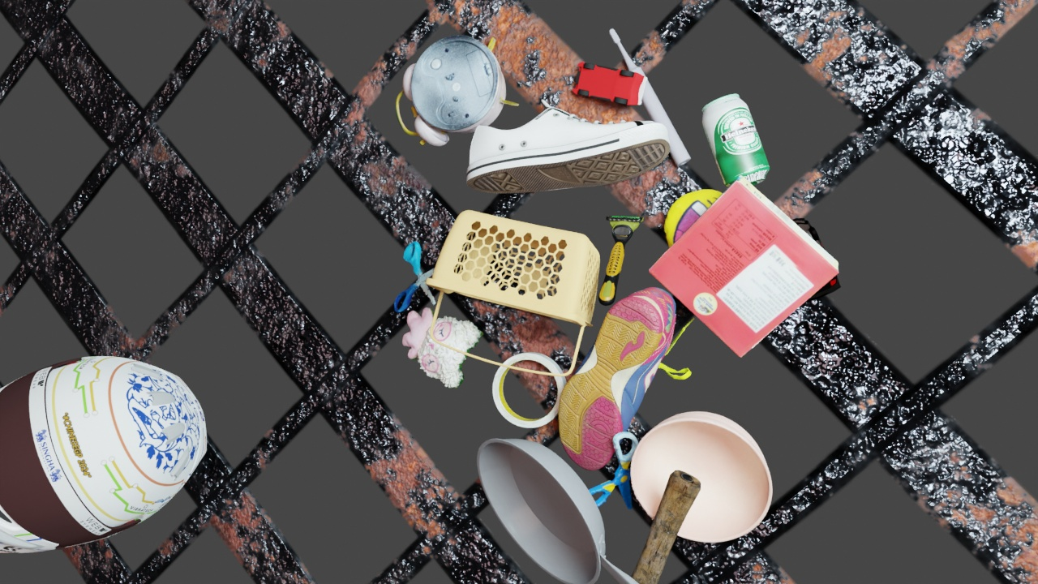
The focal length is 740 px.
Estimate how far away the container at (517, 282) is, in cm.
88.4
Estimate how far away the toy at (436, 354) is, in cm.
96.6
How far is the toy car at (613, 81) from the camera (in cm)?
89.5
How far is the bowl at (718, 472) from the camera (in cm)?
83.9
